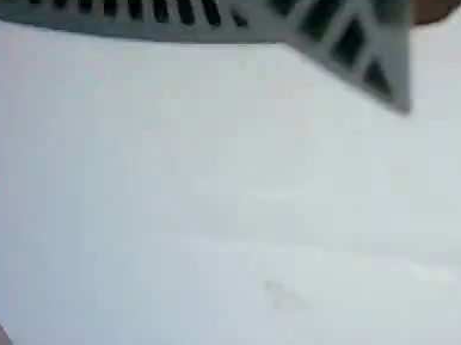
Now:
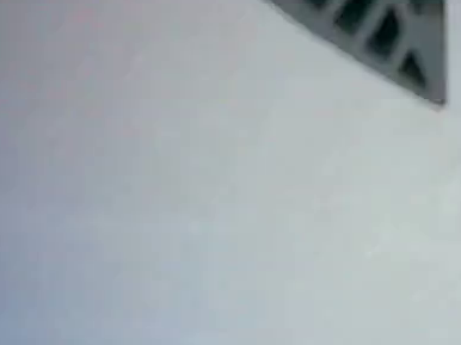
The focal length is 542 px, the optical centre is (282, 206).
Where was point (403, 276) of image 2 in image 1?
out of view
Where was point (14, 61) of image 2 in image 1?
out of view
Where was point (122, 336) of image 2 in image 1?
out of view
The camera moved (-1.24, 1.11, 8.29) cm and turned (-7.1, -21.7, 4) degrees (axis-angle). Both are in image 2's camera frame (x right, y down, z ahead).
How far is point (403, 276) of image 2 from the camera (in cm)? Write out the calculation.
Same point in image 1: out of view, so can't triangulate
Depth ≈ 17.7 cm
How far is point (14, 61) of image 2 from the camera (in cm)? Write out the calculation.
Same point in image 1: out of view, so can't triangulate
Depth ≈ 20.8 cm
